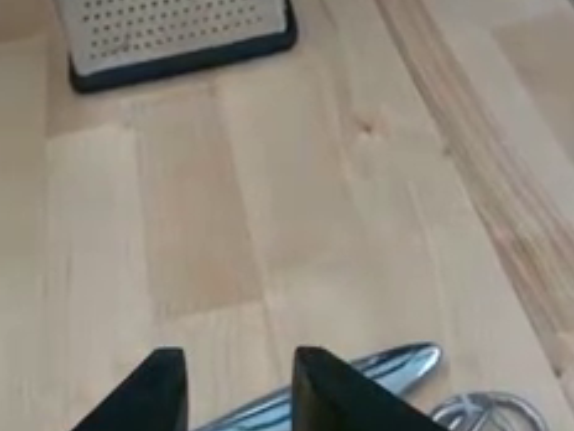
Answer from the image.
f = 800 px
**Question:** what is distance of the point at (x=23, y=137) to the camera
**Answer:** about 16.4 in

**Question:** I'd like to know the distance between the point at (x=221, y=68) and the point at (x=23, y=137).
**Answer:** about 4.5 in

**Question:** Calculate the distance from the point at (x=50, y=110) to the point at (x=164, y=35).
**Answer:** about 2.9 in

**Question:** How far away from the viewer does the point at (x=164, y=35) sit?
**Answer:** about 16.7 in

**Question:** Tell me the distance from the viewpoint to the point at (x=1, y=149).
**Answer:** about 16.2 in

